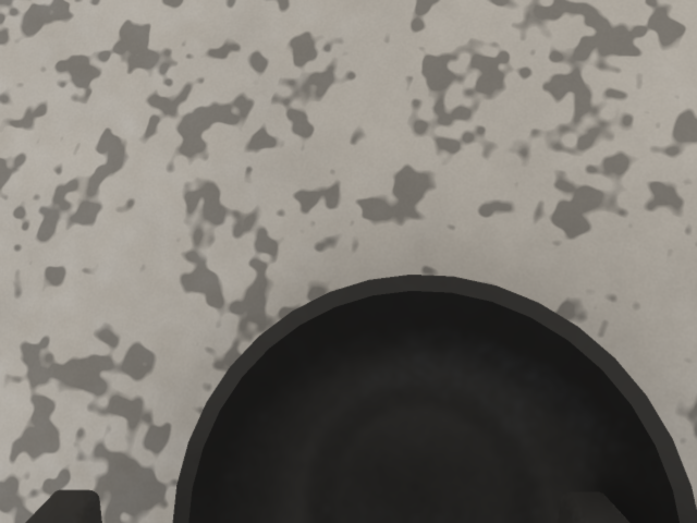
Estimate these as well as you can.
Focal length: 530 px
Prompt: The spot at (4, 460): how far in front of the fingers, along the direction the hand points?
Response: 3.2 cm.

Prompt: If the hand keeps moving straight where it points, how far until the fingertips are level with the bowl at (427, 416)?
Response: 2.0 cm.

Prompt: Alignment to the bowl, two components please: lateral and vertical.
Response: Right: 2.0 cm / up: 0.8 cm.

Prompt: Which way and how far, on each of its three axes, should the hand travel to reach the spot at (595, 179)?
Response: Right: 6.1 cm / up: 5.7 cm / forward: 3.9 cm.

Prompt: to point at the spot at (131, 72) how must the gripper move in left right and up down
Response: Left: 5.4 cm / up: 8.3 cm.

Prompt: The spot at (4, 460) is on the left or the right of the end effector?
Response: Left.

